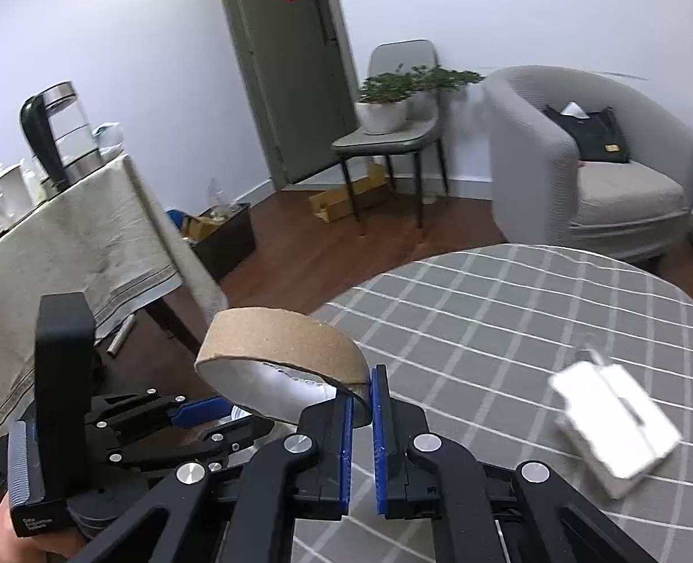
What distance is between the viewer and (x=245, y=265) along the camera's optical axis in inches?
63.76

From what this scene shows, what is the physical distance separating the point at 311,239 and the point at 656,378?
1.577 m

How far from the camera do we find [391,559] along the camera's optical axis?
0.498 feet

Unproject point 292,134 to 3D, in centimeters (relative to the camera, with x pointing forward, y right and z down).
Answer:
(237.8, -40.4, -107.2)

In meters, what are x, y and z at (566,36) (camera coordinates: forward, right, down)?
(0.936, 0.872, -0.997)

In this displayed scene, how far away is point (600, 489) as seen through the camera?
0.470 feet

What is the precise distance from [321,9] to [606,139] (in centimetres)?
225.0

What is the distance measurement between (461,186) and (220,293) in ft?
4.451

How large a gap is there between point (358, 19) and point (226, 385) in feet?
6.053

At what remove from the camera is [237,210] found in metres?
1.626

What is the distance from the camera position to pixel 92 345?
108 mm

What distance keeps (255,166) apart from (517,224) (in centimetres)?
188.0

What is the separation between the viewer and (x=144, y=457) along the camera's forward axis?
0.465ft

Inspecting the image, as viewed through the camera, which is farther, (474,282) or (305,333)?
(474,282)

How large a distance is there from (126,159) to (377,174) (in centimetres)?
143.7

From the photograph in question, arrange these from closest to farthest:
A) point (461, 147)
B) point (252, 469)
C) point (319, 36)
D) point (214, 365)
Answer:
1. point (252, 469)
2. point (214, 365)
3. point (461, 147)
4. point (319, 36)

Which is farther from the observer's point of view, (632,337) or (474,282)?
(474,282)

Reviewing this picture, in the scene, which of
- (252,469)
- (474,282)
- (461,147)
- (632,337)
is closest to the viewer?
(252,469)

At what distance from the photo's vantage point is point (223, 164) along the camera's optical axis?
2084mm

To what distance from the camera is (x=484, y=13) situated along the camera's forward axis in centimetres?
107.4

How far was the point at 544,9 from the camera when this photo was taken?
0.917 m

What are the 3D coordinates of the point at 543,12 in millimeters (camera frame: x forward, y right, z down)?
(928, 783, -1099)
